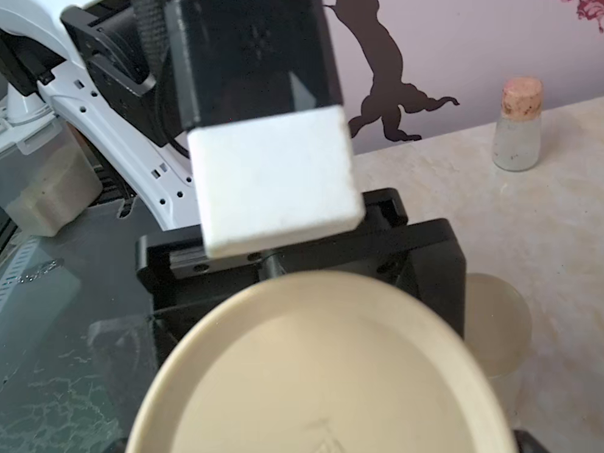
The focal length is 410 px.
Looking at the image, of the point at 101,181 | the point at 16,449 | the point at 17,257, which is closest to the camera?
the point at 16,449

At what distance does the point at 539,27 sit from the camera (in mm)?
623

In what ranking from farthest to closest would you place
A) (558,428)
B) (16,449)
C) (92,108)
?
(16,449) → (92,108) → (558,428)

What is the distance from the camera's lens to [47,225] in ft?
2.519

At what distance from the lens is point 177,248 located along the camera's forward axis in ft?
0.486

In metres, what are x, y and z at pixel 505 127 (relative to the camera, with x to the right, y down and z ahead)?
(0.285, -0.129, 0.556)

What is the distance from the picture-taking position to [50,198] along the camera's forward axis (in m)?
0.753

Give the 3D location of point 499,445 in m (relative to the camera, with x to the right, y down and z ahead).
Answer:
(0.039, 0.040, 0.077)

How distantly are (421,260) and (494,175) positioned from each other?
516 millimetres

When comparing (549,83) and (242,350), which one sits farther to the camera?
(549,83)

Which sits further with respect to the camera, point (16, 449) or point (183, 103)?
point (16, 449)

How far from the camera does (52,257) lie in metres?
0.739

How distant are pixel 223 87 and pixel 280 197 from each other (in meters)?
0.021

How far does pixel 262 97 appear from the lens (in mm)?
74

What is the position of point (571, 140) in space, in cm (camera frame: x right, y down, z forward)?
(40.6, -12.1, 59.4)

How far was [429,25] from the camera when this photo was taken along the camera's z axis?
0.627 metres

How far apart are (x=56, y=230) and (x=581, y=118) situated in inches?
36.12

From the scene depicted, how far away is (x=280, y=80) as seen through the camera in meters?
0.074

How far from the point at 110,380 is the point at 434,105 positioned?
699 millimetres

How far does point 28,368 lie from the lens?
1.915ft

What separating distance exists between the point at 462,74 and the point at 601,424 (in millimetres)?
517

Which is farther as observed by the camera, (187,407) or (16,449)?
(16,449)
